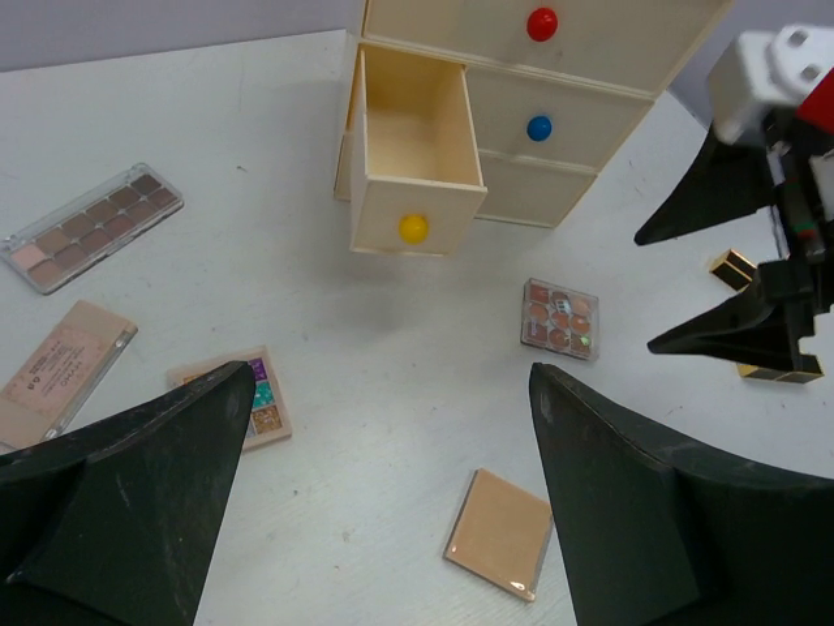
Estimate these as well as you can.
Q: Which edge of the image, left or right, is the gripper closer to than the red knob at (542, 22) is?
A: left
Q: Does a push to the right in the image carry the yellow knob at (412, 224) away from or toward the red knob at (542, 22)?
A: toward
